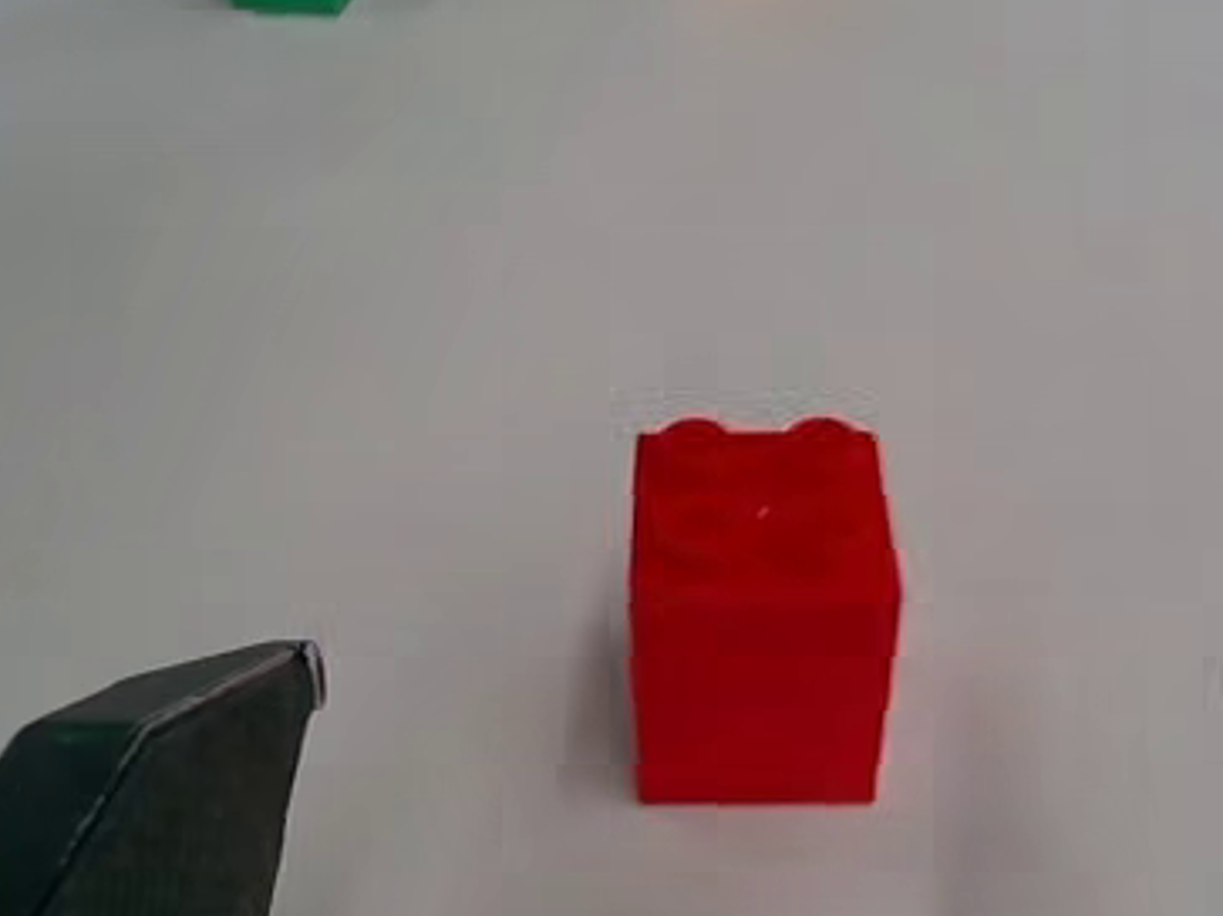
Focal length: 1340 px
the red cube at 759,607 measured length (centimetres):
4.6
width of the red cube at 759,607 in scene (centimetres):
2.9
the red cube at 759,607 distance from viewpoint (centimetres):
14.4
